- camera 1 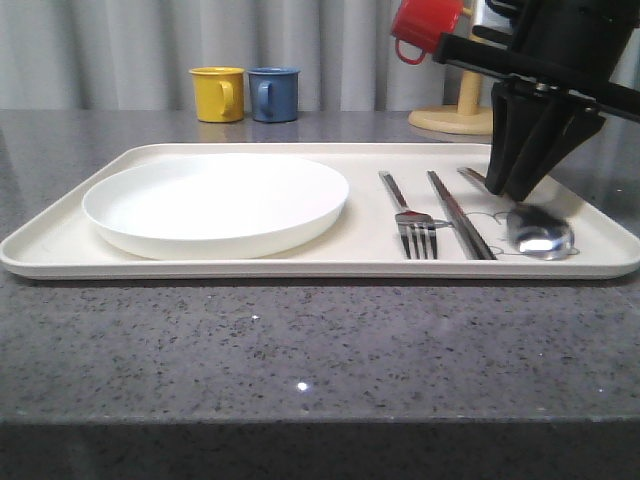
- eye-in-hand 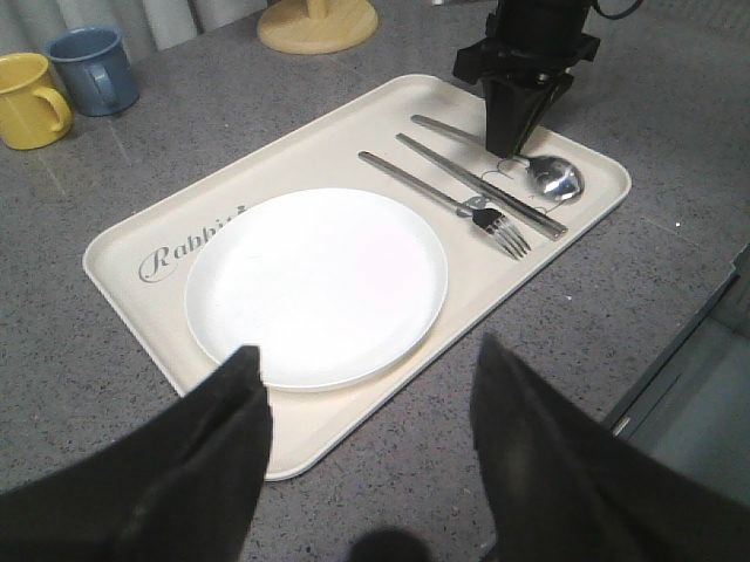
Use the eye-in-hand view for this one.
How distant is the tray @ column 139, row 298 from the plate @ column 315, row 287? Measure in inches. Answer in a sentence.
Between the plate @ column 315, row 287 and the tray @ column 139, row 298, the distance is 5.1 in.
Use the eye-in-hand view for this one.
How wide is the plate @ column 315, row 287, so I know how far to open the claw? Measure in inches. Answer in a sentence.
The width across the plate @ column 315, row 287 works out to 7.1 in.
